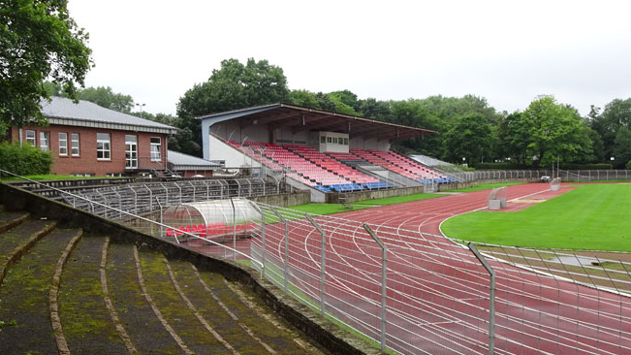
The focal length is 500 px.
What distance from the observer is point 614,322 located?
8470 mm

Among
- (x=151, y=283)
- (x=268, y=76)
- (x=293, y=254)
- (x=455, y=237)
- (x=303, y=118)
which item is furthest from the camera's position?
(x=268, y=76)

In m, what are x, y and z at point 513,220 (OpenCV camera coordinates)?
(8.90, 1.96, 22.99)

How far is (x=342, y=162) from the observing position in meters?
49.4

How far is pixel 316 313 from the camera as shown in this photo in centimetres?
661

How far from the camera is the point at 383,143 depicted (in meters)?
63.2

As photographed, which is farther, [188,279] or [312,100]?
[312,100]

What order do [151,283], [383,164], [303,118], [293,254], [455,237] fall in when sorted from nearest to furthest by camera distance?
[151,283]
[293,254]
[455,237]
[303,118]
[383,164]

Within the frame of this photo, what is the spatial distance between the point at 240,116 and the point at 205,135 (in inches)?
135

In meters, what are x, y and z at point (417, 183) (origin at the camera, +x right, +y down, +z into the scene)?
(9.90, 0.64, 49.58)

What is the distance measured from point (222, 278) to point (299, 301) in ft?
7.67

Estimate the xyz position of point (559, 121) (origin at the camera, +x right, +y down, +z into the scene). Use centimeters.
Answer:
(3659, -831, 7732)

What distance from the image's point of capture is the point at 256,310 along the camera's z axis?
721cm

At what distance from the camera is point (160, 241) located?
10578 mm

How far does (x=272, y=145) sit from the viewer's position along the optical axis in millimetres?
44273

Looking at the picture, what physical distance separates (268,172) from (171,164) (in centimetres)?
712

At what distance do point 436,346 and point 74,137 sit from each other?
2873 cm

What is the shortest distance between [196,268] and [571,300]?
23.8ft

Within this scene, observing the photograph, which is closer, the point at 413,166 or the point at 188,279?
the point at 188,279

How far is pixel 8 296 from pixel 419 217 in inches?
868

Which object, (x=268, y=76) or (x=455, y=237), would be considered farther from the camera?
(x=268, y=76)

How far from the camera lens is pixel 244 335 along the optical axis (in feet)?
20.0

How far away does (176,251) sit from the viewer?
33.6ft
